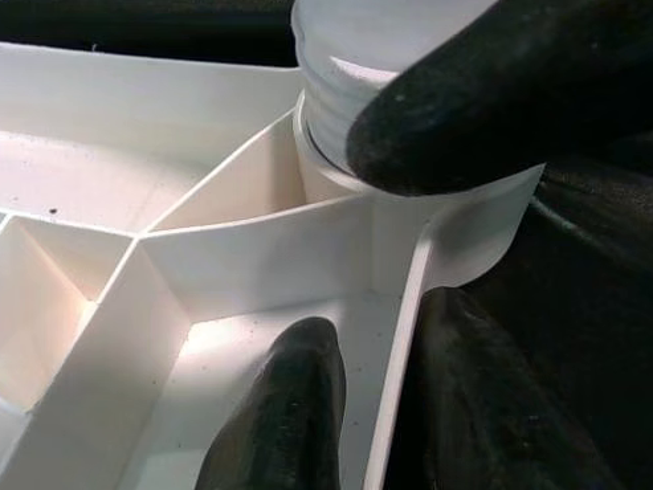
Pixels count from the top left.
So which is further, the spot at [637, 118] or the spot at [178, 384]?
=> spot at [178, 384]
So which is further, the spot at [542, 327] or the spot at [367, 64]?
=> spot at [542, 327]
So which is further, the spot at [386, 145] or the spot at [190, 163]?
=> spot at [190, 163]
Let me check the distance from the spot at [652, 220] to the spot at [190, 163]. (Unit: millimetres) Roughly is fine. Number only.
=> 138
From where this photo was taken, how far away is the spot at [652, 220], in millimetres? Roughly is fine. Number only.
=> 138
